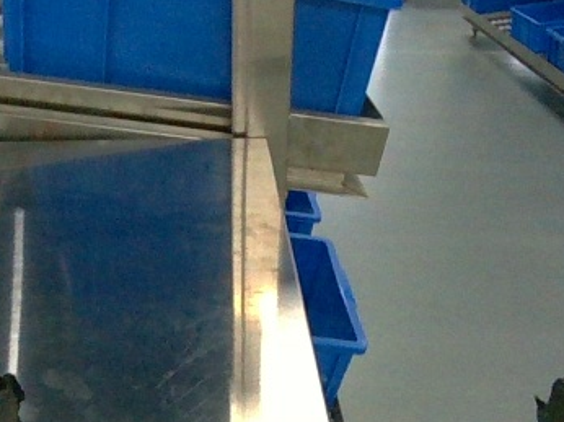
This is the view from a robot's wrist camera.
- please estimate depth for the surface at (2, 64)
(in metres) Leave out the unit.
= 0.903
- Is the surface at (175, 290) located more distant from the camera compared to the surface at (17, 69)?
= no
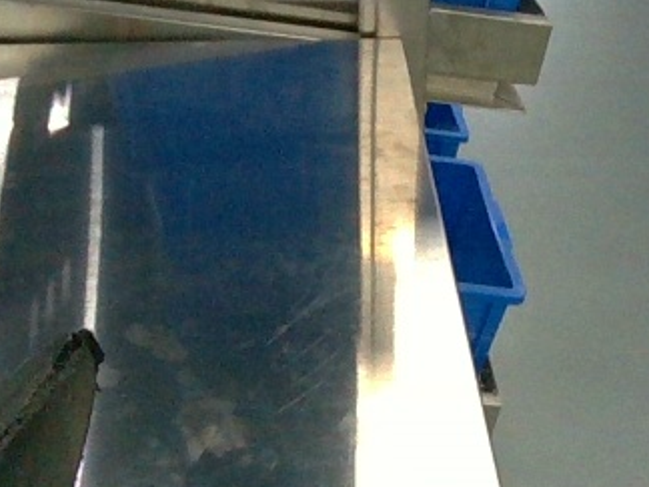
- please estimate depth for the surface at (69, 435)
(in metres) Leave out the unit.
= 0.099
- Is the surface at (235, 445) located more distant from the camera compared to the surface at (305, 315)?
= no
